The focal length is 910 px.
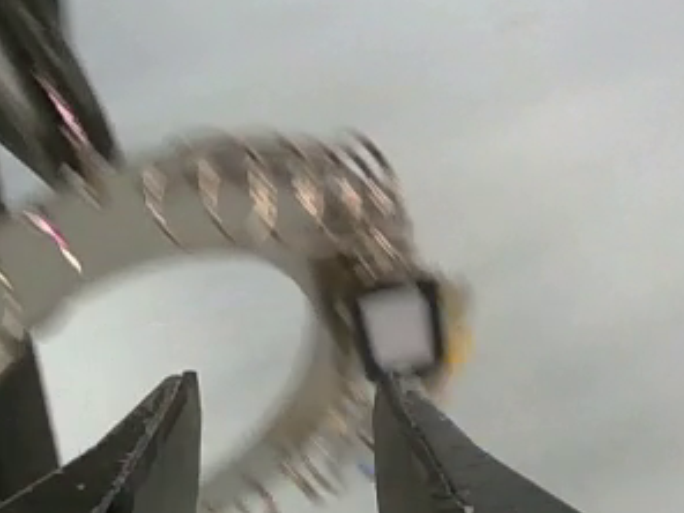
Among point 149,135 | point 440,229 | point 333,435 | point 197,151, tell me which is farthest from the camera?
point 149,135

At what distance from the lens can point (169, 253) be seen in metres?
0.167

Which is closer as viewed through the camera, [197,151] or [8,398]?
[197,151]

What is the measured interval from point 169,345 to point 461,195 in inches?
6.56

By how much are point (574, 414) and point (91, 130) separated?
0.975 feet

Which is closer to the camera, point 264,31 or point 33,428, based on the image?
point 33,428

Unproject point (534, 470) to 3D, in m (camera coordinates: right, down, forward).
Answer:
(0.082, 0.091, 0.387)

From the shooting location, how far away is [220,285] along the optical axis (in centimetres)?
45.9

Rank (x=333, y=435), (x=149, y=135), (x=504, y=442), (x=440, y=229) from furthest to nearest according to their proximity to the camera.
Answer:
(x=149, y=135) > (x=440, y=229) > (x=504, y=442) > (x=333, y=435)

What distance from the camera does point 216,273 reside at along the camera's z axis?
463 mm

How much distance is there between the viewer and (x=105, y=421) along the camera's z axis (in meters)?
0.426

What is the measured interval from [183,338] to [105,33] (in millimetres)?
237

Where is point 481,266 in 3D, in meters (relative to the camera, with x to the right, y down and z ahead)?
(0.068, 0.005, 0.446)

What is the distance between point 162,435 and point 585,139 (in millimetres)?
406

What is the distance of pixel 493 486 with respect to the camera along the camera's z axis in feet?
0.318

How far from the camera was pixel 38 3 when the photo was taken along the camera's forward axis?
6.02 inches

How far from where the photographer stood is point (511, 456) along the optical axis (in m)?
0.391

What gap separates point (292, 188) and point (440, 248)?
0.927 ft

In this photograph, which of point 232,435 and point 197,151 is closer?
point 197,151

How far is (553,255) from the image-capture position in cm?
44.4

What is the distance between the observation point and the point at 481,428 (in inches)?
15.74

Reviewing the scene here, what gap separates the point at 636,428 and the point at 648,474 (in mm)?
21

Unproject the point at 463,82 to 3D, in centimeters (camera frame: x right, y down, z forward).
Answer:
(6.7, -9.7, 51.3)
